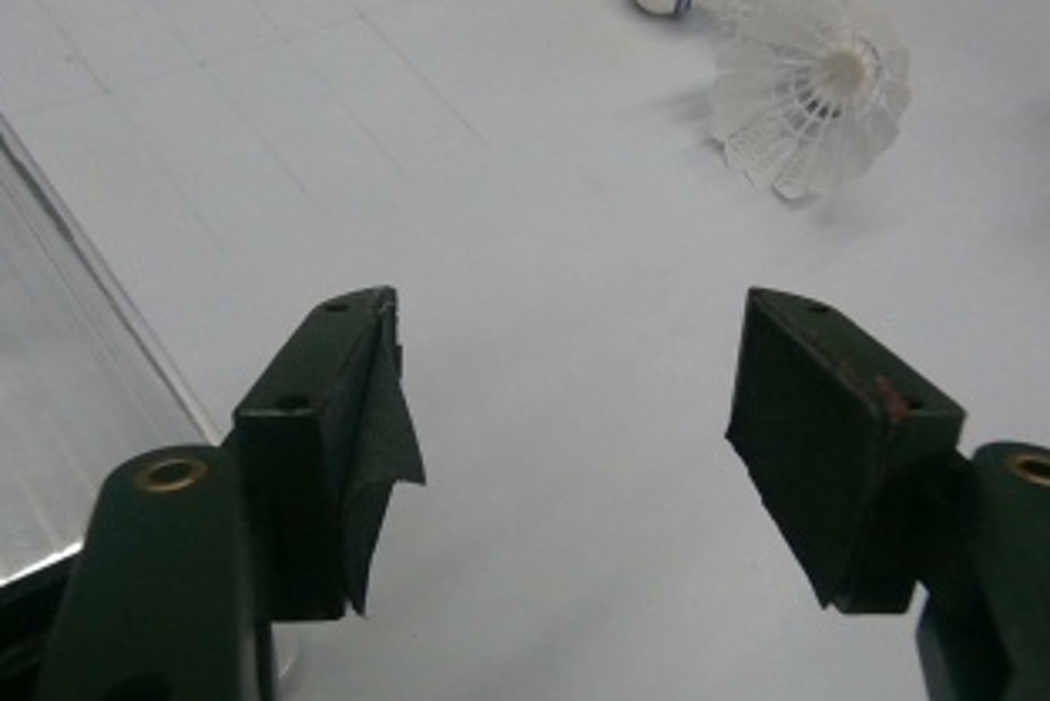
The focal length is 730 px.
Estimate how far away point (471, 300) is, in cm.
21.0
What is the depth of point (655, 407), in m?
0.206
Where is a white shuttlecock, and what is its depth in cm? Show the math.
Location: (773, 102)
Endpoints: (712, 93), (907, 93)
Span in the image = 907 - 712 = 195 px
Actual span ≈ 6.4 cm
Distance from the camera = focal length * actual span / span in the image = 730 * 6.4 / 195 = 24.0 cm
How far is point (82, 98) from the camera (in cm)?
21.5
